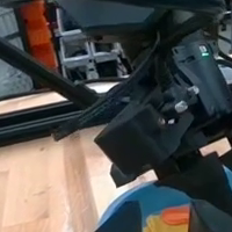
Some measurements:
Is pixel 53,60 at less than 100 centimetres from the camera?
No
